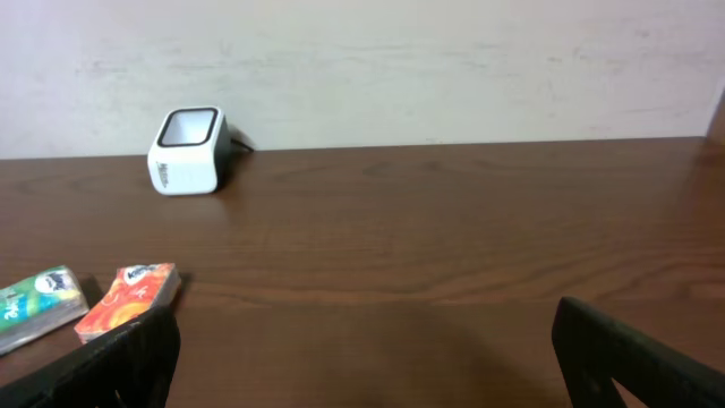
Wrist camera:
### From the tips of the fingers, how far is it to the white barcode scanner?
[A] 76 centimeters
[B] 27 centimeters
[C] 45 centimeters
C

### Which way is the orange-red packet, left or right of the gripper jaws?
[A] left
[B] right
A

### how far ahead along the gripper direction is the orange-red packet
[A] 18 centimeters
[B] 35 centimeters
A

